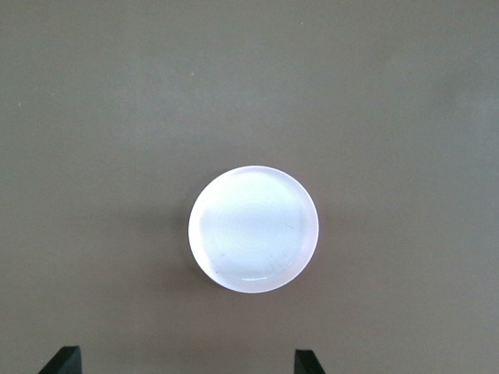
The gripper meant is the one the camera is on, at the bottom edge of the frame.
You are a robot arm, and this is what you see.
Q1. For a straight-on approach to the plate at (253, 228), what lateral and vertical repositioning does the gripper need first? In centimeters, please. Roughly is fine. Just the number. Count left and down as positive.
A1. (-7, -1)

